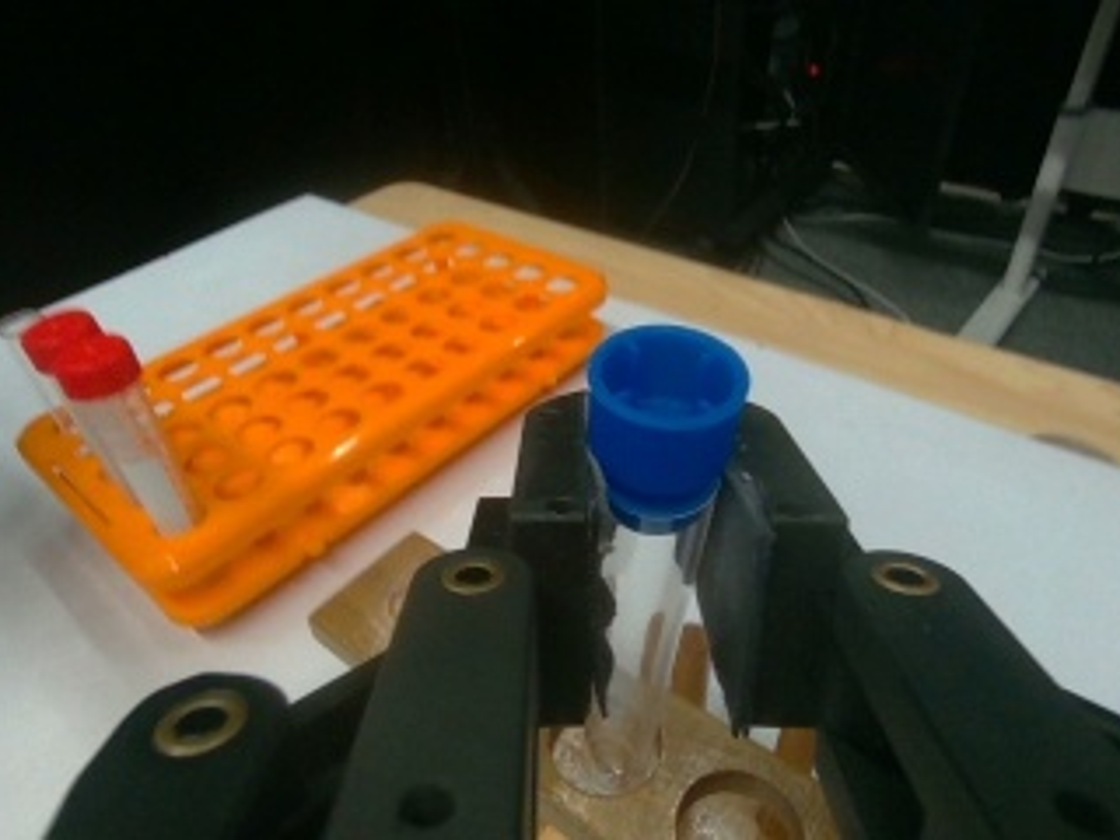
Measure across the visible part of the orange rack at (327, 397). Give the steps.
True size ~ 23.6 cm
Opposite edges: (94, 536), (603, 285)
Size in the image = sqrt((603 - 94)**2 + (536 - 285)**2) = 568 px
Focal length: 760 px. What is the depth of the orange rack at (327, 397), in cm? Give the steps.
Depth = focal length * true size / size in the image = 760 * 23.6 / 568 = 31.6 cm
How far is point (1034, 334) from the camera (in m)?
1.473
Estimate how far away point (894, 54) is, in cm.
162.9
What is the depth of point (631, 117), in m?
1.496
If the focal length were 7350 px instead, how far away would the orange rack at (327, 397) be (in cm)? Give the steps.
Depth = focal length * true size / size in the image = 7350 * 23.6 / 568 = 305.4 cm
